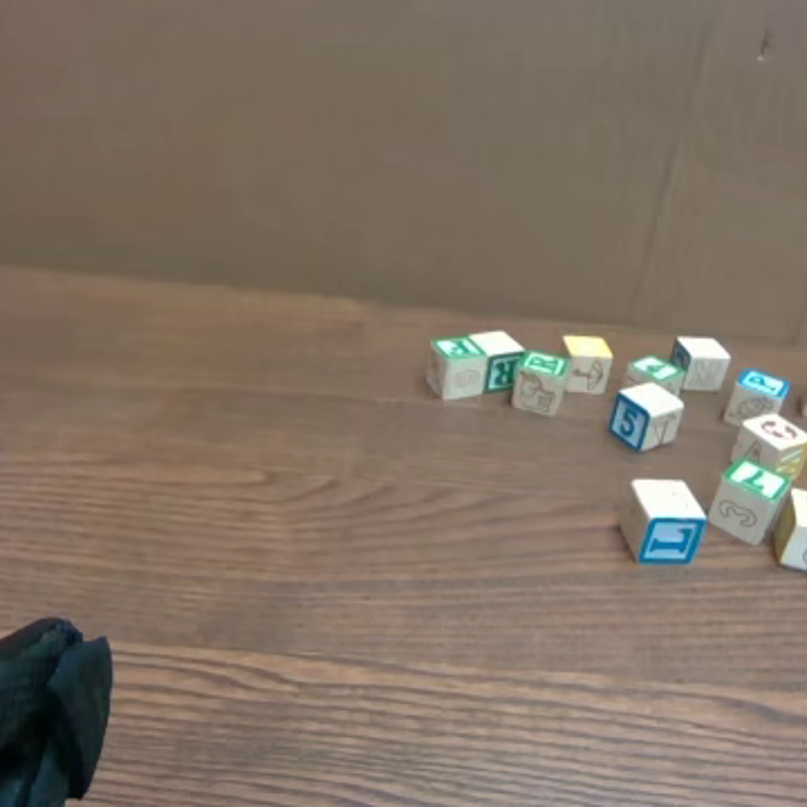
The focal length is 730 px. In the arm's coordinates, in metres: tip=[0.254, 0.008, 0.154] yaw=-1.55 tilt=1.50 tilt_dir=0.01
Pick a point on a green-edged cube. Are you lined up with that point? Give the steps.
Green-edged cube: pixel (539, 393)
Where the gripper would land if lowered vertically: below the picture
Offset right in the picture ≈ 0.079 m
Offset up in the picture ≈ 0.351 m
Picture right, in the arm's axes = (cos(yaw), sin(yaw)) = (cos(-1.55), sin(-1.55)) = (0.021, -1.000)
Picture up, in the arm's axes = (-sin(yaw), cos(yaw)) = (1.000, 0.021)
Move = offset right × picture right + offset up × picture up = 0.079 × (0.021, -1.000) + 0.351 × (1.000, 0.021) = (0.353, -0.072) m
Goal = tip + move = (0.254, 0.008) + (0.353, -0.072) = (0.607, -0.064) m
Distance to move = √(0.353² + (-0.072)²) = 0.360 m
Lined up (within 0.02 m)? 0.360 ≥ 0.02, so no
